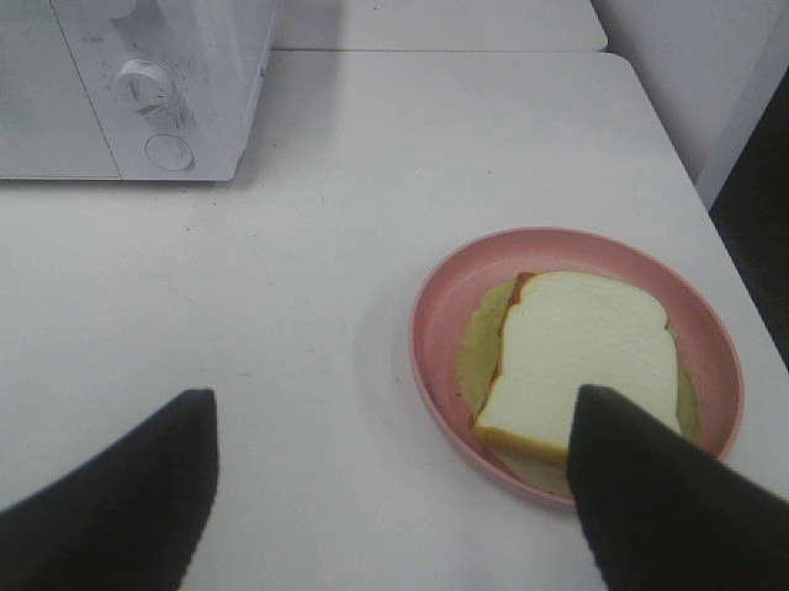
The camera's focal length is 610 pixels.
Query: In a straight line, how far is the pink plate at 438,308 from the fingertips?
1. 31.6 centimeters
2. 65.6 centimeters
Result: 1
